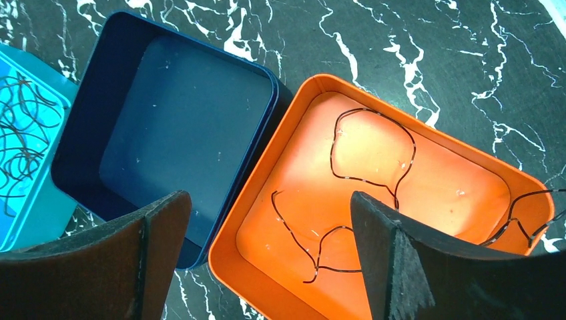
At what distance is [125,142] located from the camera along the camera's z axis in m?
0.32

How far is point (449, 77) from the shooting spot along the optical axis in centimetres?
24.1

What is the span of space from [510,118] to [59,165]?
0.41 m

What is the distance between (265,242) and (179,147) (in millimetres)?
134

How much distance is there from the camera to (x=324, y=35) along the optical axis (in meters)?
0.27

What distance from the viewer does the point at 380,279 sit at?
10.6 cm

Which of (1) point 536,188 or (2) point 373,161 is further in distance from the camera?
(2) point 373,161

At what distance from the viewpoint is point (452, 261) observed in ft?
0.20

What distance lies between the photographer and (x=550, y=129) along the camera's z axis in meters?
0.22

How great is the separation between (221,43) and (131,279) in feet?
0.85

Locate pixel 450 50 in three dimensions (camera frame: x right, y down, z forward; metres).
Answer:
(0.141, -0.095, 0.241)

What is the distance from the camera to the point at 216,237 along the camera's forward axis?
23.0cm

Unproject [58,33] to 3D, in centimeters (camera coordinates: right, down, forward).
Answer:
(-27.9, -16.0, 35.4)

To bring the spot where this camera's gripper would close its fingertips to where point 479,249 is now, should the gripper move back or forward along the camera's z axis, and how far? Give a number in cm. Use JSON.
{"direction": "back", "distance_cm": 7.6}

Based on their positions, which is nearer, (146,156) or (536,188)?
(536,188)

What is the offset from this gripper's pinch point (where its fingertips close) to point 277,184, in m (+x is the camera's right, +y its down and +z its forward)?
(0.003, 0.003, 0.127)

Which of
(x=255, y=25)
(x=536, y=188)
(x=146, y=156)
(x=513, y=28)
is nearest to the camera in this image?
(x=536, y=188)

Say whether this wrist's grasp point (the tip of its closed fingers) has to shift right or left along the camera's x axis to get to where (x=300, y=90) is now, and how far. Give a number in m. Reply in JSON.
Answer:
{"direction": "right", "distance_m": 0.021}

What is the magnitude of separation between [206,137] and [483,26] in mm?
266

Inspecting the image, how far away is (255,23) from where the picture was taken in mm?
287

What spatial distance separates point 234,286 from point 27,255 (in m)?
0.18

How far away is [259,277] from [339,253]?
7.7 centimetres

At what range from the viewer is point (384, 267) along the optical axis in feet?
0.33

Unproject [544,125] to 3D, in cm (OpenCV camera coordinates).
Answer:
(20.4, -2.9, 22.4)

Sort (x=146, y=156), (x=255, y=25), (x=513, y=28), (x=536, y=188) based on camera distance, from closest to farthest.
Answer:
(x=536, y=188)
(x=513, y=28)
(x=255, y=25)
(x=146, y=156)

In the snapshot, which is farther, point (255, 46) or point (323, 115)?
point (255, 46)

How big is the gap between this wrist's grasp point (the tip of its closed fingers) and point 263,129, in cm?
9.1
